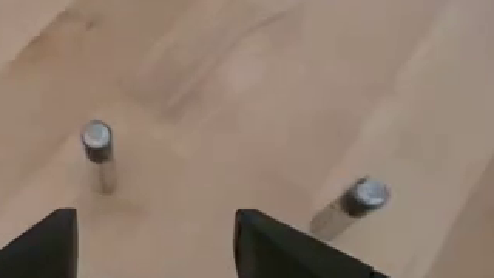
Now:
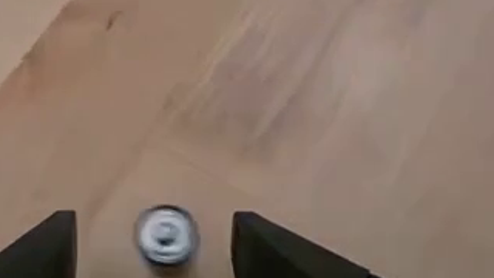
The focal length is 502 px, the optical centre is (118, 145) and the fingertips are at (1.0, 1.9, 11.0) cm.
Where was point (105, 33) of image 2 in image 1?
[86, 31]
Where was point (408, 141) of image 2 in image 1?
[259, 120]
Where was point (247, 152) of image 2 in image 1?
[164, 115]
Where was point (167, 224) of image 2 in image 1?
[99, 129]
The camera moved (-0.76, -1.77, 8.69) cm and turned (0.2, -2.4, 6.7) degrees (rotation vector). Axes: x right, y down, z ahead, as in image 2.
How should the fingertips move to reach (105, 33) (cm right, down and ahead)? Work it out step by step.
Match in image 1: (86, 31)
Lens distortion: small
Without the rotation = (86, 31) rotated by (-0.2, 2.4, -6.7) degrees = (94, 36)
Shift in x = 94 − 105 = -11 px
Pixels from centre = 94 − 118 = -24 px
Depth = (focal length × move right − pixels from centre × move ahead) ÷ shift = (502 × (-0.76) − (-24) × 8.69) ÷ (-11) = (-381.52 − (-208.56)) ÷ (-11) = -172.96 ÷ (-11) = 15.7 cm
Right of the camera = (x − centre x) × depth ÷ focal length = (105 − 118) × 15.7 ÷ 502 = -0.4 cm
Down from the camera = (y − centre y) × depth ÷ focal length = (33 − 145) × 15.7 ÷ 502 = -3.5 cm
From the fingertips = (right, down, depth) − fingertips = (-0.4, -3.5, 15.7) − (1.0, 1.9, 11.0) = (-1.4, -5.4, 4.7) cm
Would closing now pinch that exact spot? no
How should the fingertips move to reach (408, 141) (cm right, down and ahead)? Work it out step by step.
Match in image 1: (259, 120)
Lens distortion: small
Without the rotation = (259, 120) rotated by (-0.2, 2.4, -6.7) degrees = (278, 104)
Shift in x = 278 − 408 = -130 px
Pixels from centre = 278 − 118 = 160 px
Depth = (focal length × move right − pixels from centre × move ahead) ÷ shift = (502 × (-0.76) − 160 × 8.69) ÷ (-130) = (-381.52 − 1390.4) ÷ (-130) = -1771.92 ÷ (-130) = 13.6 cm
Right of the camera = (x − centre x) × depth ÷ focal length = (408 − 118) × 13.6 ÷ 502 = 7.9 cm
Down from the camera = (y − centre y) × depth ÷ focal length = (141 − 145) × 13.6 ÷ 502 = -0.1 cm
From the fingertips = (right, down, depth) − fingertips = (7.9, -0.1, 13.6) − (1.0, 1.9, 11.0) = (6.9, -2.0, 2.6) cm
Would closing now pinch that exact spot? no
